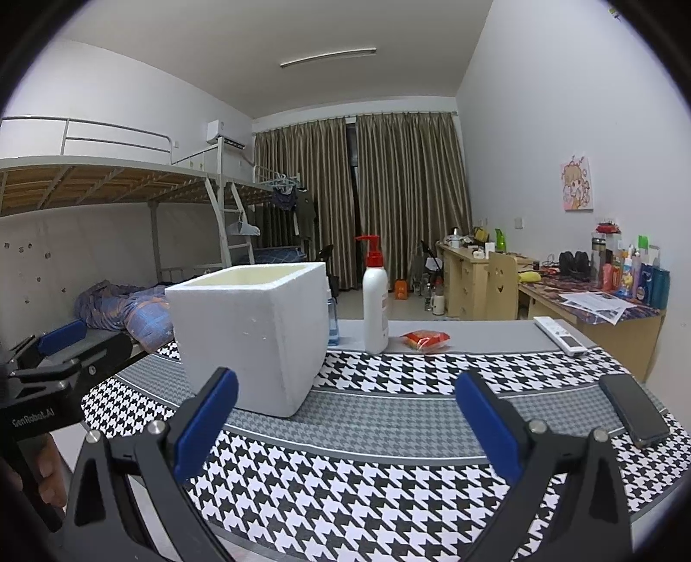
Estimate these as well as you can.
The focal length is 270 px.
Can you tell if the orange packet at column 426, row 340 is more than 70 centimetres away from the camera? No
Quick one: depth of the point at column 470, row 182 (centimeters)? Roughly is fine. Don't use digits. Three hundred eighteen centimetres
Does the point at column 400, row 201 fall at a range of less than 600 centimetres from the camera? Yes
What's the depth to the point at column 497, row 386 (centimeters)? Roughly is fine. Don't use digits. Thirty-one centimetres
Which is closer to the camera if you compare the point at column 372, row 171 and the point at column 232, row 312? The point at column 232, row 312
